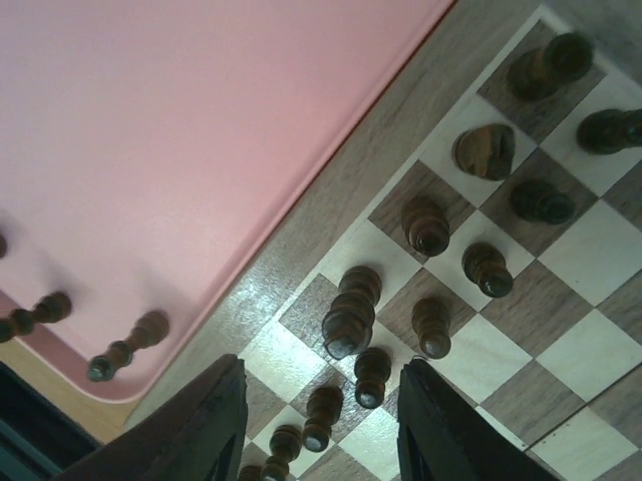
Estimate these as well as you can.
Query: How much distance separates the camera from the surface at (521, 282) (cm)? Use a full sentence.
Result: The camera depth at the surface at (521, 282) is 15.4 centimeters.
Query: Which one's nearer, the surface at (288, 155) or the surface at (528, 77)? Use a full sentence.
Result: Comparing how far the surface at (288, 155) and the surface at (528, 77) are from the camera, the nearer is the surface at (528, 77).
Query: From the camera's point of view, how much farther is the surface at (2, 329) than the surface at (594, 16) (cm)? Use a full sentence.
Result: The difference in camera distance, the surface at (2, 329) minus the surface at (594, 16), is 5.8 centimeters.
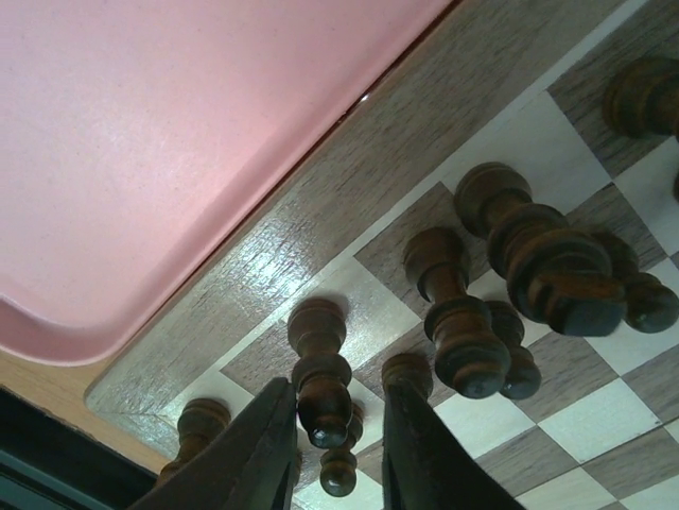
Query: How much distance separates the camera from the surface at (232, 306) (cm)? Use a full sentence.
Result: The camera depth at the surface at (232, 306) is 12.5 centimeters.
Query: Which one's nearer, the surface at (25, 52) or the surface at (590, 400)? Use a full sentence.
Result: Comparing how far the surface at (25, 52) and the surface at (590, 400) are from the camera, the nearer is the surface at (25, 52).
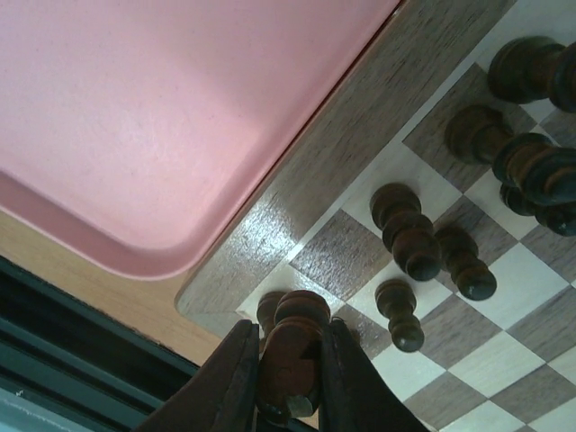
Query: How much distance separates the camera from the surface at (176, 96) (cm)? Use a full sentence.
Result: The camera depth at the surface at (176, 96) is 13.4 centimeters.
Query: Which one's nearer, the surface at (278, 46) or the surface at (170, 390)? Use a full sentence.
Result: Comparing how far the surface at (278, 46) and the surface at (170, 390) are from the camera, the nearer is the surface at (278, 46).
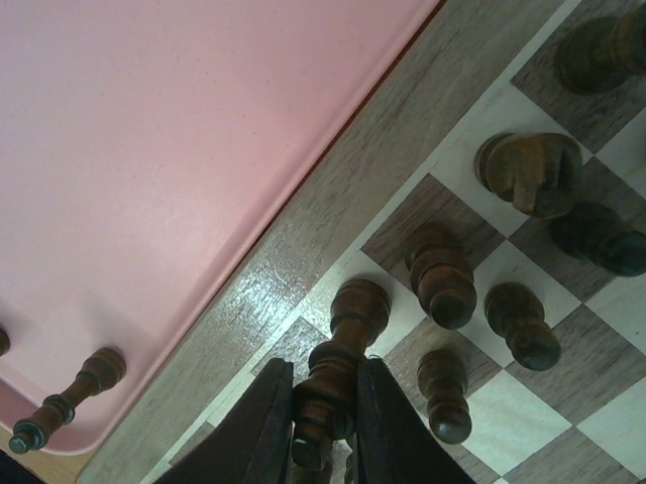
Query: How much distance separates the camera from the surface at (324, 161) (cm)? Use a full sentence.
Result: The camera depth at the surface at (324, 161) is 11.7 centimeters.
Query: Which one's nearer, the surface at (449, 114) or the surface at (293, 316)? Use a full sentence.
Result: Comparing how far the surface at (449, 114) and the surface at (293, 316) are from the camera, the nearer is the surface at (449, 114).
